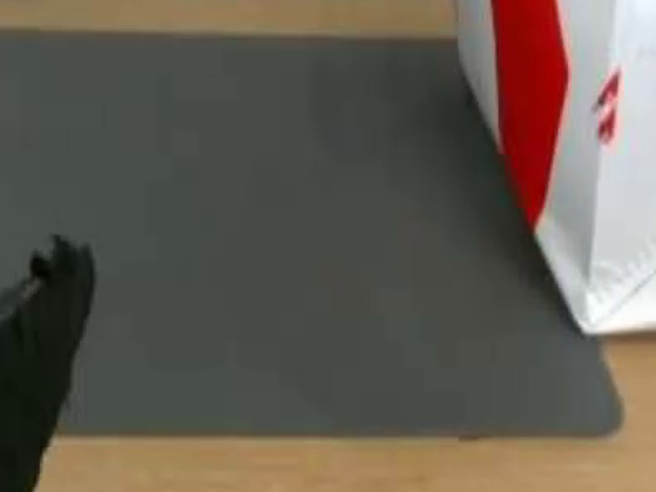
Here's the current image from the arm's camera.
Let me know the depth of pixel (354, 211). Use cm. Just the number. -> 42.3
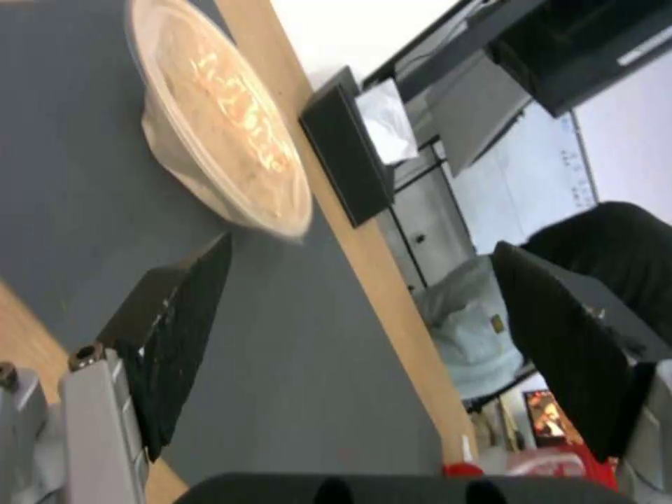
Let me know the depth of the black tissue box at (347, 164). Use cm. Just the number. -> 60.9
